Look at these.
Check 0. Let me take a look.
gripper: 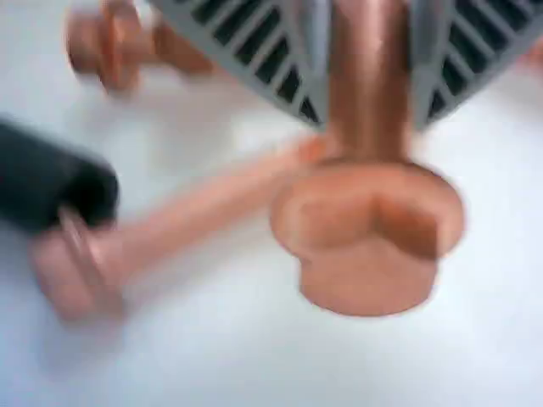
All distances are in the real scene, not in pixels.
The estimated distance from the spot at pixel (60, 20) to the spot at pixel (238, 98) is three inches.
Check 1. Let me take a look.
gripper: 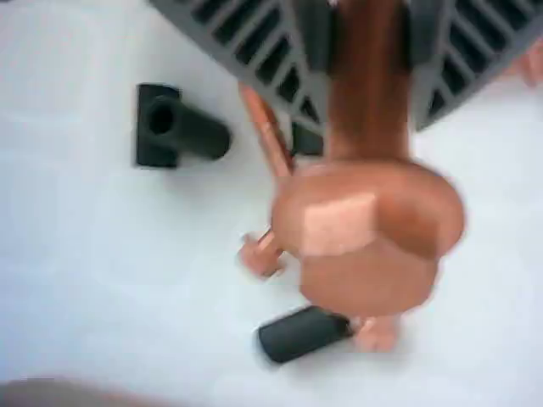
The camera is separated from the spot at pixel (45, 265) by eleven inches.
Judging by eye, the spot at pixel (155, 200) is eleven inches from the camera.
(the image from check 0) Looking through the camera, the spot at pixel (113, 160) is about seven inches away.
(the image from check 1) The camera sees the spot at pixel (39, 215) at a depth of eleven inches.
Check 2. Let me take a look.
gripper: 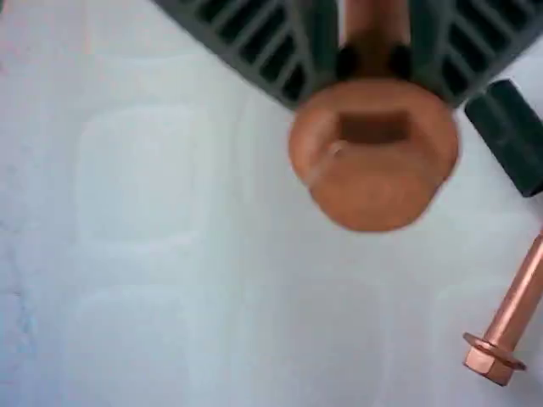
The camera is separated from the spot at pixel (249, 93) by ten inches.
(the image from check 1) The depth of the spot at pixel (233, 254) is twelve inches.
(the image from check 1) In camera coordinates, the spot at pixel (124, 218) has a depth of eleven inches.
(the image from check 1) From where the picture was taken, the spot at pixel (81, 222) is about eleven inches away.
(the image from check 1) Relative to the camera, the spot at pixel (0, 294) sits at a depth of ten inches.
